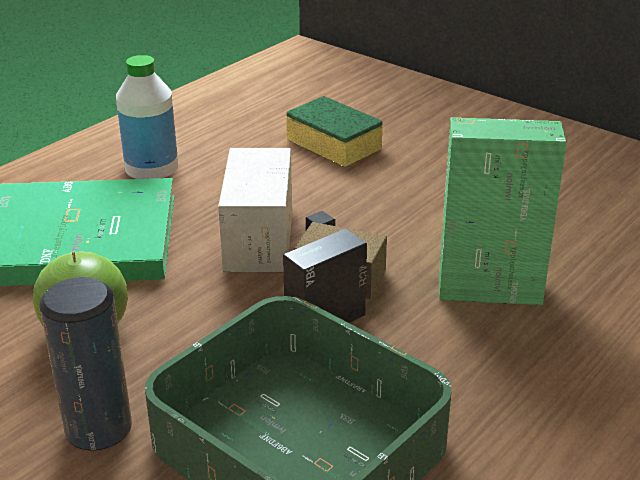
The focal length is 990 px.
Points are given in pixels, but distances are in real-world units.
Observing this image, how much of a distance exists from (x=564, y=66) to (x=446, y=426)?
652mm

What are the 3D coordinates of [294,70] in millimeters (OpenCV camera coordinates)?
(-36, -238, 1391)

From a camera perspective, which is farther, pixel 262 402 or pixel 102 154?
pixel 102 154

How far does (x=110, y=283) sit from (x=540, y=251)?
15.12 inches

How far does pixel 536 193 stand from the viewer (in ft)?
2.837

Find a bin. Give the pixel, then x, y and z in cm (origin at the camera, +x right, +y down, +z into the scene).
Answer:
(297, 402), at (-1.9, 13.4, 81.5)

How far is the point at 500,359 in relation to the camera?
86.4 cm

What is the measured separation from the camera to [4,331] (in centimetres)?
90.0

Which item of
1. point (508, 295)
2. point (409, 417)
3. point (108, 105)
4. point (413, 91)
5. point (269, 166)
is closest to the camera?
point (409, 417)

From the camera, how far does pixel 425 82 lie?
1.355 meters

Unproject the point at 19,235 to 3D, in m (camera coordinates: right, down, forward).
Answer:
(-0.301, -0.005, 0.991)

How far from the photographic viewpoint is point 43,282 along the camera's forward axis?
0.852 metres

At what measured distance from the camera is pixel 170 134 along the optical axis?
3.673ft

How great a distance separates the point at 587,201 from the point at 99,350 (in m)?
0.597

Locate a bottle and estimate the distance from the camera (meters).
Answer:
[146, 122], 1.093 meters

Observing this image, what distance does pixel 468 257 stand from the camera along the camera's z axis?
907 millimetres

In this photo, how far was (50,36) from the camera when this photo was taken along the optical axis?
3.232m

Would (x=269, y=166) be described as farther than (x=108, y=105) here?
No

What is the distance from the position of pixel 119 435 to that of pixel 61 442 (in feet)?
0.160
